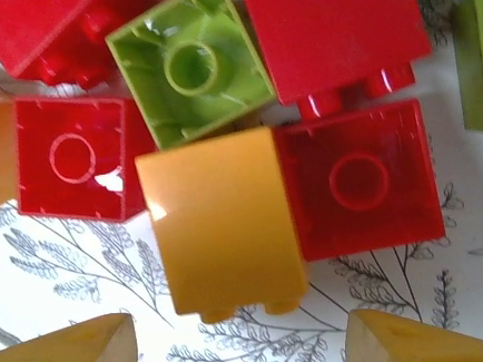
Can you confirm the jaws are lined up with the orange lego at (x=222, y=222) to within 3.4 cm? yes
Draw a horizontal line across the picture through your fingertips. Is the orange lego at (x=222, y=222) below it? No.
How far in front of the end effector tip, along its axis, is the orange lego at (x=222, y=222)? Close to 1.2 cm.
